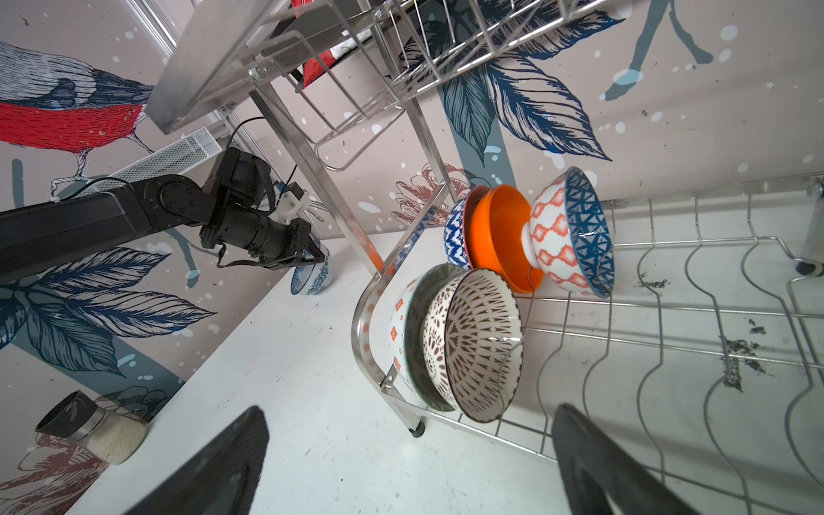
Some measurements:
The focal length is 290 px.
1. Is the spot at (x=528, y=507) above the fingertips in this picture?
no
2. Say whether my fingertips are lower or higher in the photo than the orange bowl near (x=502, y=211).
lower
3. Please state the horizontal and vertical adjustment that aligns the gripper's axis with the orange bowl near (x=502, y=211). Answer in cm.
right by 10.9 and down by 2.3
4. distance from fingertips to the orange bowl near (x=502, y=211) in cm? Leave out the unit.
28.0
